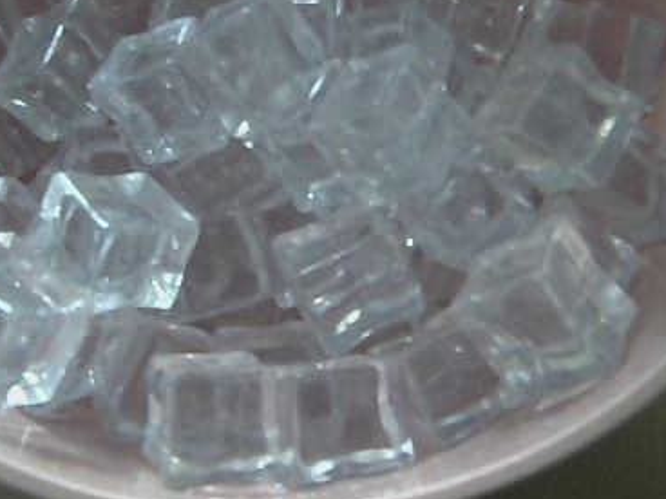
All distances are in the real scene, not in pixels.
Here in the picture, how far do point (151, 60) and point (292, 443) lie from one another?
9.5cm

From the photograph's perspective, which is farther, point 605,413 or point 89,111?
point 89,111

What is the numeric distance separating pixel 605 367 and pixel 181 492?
0.076 meters

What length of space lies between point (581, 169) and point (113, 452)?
10.8 centimetres

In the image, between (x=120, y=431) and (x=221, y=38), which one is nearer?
(x=120, y=431)

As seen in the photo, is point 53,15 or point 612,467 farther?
point 612,467

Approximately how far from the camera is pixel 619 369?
147 millimetres

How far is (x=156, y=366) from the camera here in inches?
6.26

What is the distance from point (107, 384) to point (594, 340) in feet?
0.294

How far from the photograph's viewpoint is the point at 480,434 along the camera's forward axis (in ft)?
0.495

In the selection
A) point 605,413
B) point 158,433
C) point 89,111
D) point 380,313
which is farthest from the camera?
point 89,111

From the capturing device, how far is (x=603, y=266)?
164 mm

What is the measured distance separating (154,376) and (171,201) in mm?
42

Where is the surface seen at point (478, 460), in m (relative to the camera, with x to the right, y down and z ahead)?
(0.023, 0.033, 0.137)

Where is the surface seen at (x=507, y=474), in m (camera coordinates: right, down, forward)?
(0.026, 0.034, 0.130)

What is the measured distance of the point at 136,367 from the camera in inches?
6.37

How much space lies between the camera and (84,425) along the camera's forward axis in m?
0.155

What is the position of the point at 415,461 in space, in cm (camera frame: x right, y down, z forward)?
(1.5, 3.7, 15.1)

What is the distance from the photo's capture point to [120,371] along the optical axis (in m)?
0.159

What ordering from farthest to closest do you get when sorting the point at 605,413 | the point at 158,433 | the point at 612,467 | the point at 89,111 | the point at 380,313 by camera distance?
the point at 612,467
the point at 89,111
the point at 380,313
the point at 158,433
the point at 605,413

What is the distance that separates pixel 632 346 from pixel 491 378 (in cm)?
2.6

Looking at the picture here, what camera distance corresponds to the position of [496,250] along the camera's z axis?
16.9 centimetres

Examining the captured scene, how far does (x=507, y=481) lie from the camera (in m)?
0.131
